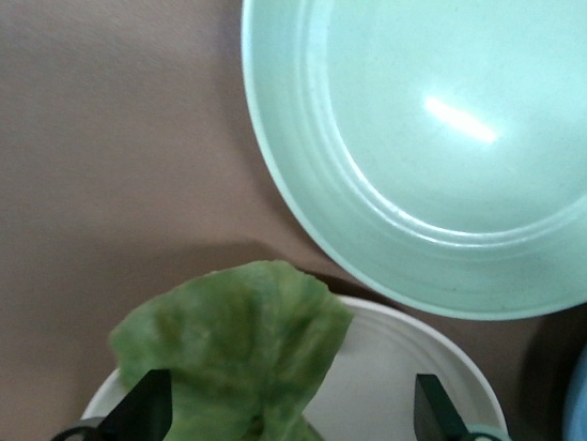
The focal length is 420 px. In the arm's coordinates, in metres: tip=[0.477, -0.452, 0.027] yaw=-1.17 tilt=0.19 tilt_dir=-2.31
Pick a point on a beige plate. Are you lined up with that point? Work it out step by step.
Beige plate: pixel (402, 367)
Spot straight below the gripper: (293, 393)
Error right in the picture ≈ 0.050 m
Error up in the picture ≈ -0.007 m (as if seen from straight overhead; perspective puts the point's pixel above the landing spot)
Picture right, in the arm's axes = (cos(yaw), sin(yaw)) = (cos(-1.17), sin(-1.17)) = (0.390, -0.921)
Picture up, in the arm's axes = (-sin(yaw), cos(yaw)) = (0.921, 0.390)
Move = error right × picture right + error up × picture up = 0.050 × (0.390, -0.921) + (-0.007) × (0.921, 0.390) = (0.013, -0.049) m
Goal = tip + move = (0.477, -0.452) + (0.013, -0.049) = (0.490, -0.501) m
Length of the move = √(0.013² + (-0.049)²) = 0.051 m
Lined up (within 0.02 m)? 0.051 ≥ 0.02, so no
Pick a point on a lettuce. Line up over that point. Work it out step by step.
Lettuce: pixel (236, 367)
Spot straight below the gripper: (293, 393)
Error right in the picture ≈ -0.020 m
Error up in the picture ≈ 0.019 m
Picture right, in the arm's axes = (cos(yaw), sin(yaw)) = (cos(-1.17), sin(-1.17)) = (0.390, -0.921)
Picture up, in the arm's axes = (-sin(yaw), cos(yaw)) = (0.921, 0.390)
Move = error right × picture right + error up × picture up = -0.020 × (0.390, -0.921) + 0.019 × (0.921, 0.390) = (0.010, 0.026) m
Goal = tip + move = (0.477, -0.452) + (0.010, 0.026) = (0.487, -0.426) m
Length of the move = √(0.010² + 0.026²) = 0.028 m
Lined up already (within 0.02 m)? 0.028 ≥ 0.02, so no
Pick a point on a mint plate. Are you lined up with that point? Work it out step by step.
Mint plate: pixel (457, 136)
Spot straight below the gripper: (293, 393)
Error right in the picture ≈ 0.070 m
Error up in the picture ≈ 0.098 m
Picture right, in the arm's axes = (cos(yaw), sin(yaw)) = (cos(-1.17), sin(-1.17)) = (0.390, -0.921)
Picture up, in the arm's axes = (-sin(yaw), cos(yaw)) = (0.921, 0.390)
Move = error right × picture right + error up × picture up = 0.070 × (0.390, -0.921) + 0.098 × (0.921, 0.390) = (0.118, -0.026) m
Goal = tip + move = (0.477, -0.452) + (0.118, -0.026) = (0.595, -0.478) m
Length of the move = √(0.118² + (-0.026)²) = 0.121 m
Lined up (within 0.02 m)? 0.121 ≥ 0.02, so no
